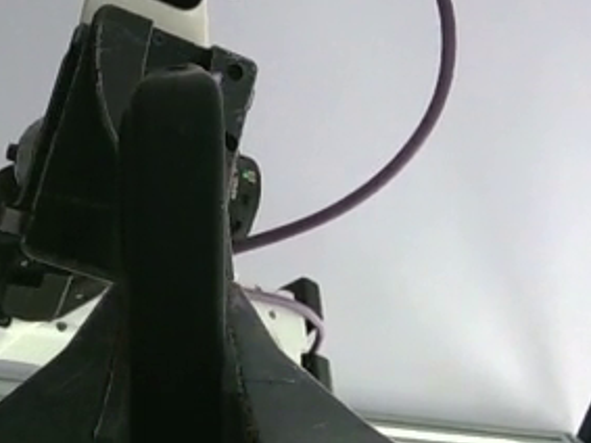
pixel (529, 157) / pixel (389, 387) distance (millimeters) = 305
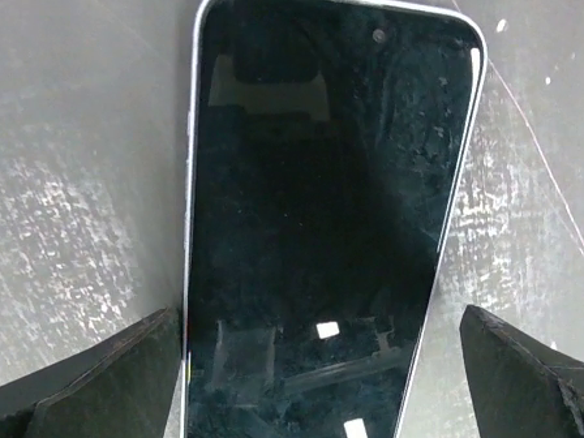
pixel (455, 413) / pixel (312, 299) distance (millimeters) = 71
